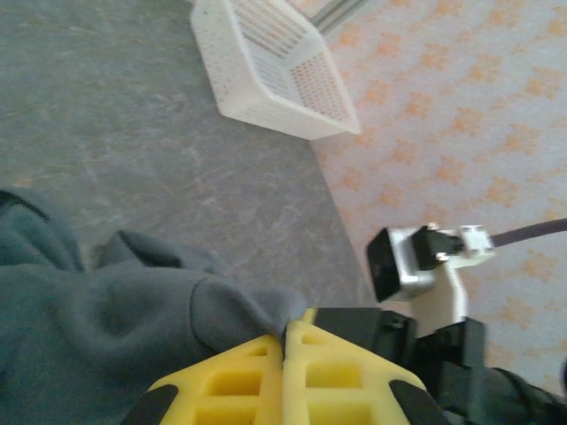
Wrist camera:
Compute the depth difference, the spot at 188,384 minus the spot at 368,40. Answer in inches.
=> -26.1 inches
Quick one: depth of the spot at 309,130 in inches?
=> 26.2 inches
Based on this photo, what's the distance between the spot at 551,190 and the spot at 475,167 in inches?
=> 4.8 inches
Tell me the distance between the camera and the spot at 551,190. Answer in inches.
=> 22.8 inches
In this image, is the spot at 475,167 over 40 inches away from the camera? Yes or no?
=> no
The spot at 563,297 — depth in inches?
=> 22.9 inches
